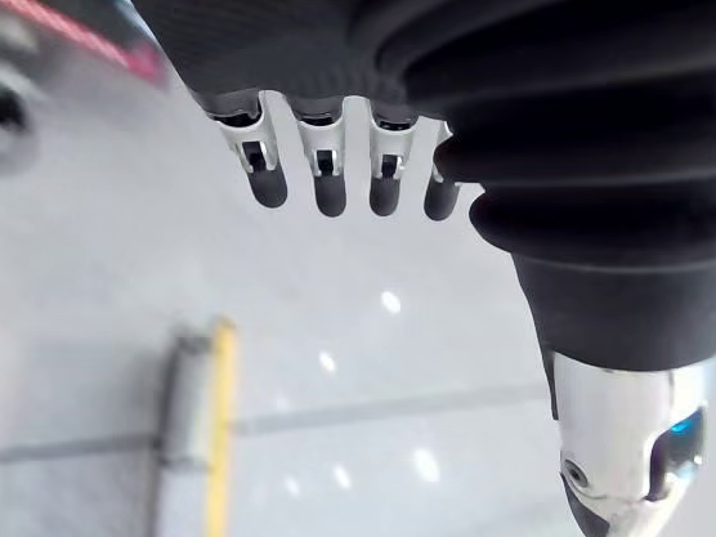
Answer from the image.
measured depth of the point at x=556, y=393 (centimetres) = 9
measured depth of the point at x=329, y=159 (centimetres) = 17
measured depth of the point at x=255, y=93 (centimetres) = 11
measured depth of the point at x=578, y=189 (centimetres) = 6
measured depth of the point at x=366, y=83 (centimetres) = 8
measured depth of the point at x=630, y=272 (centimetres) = 6
